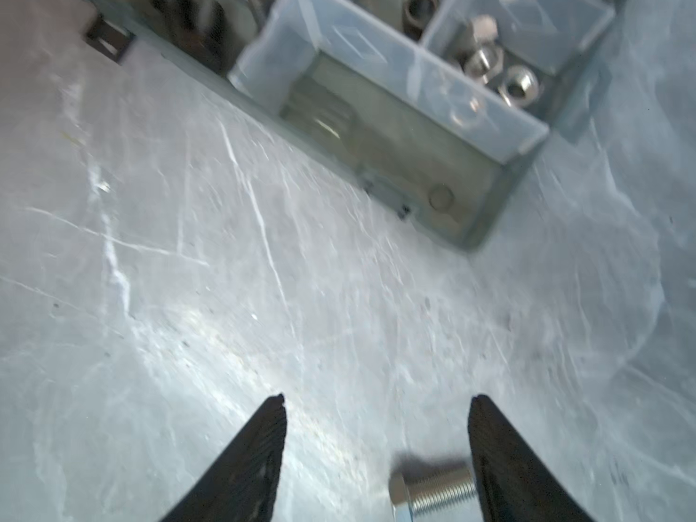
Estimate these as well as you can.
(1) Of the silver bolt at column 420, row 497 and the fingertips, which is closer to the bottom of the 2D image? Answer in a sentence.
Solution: The silver bolt at column 420, row 497 is closer to the bottom edge than the fingertips.
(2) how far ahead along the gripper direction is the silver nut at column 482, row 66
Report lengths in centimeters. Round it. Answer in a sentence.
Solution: Along the tool axis, the silver nut at column 482, row 66 sits beyond the tool tip by 16 centimeters.
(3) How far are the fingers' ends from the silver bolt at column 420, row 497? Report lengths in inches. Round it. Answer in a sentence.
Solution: The silver bolt at column 420, row 497 is located 5 inches from the end effector's fingertips.
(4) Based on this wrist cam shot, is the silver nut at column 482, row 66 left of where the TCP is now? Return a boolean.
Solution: false
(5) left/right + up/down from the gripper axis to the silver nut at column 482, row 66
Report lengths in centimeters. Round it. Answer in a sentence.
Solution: The alignment correction needed for the silver nut at column 482, row 66 in the gripper's own frame is 7 centimeters to the right and 8 centimeters up.
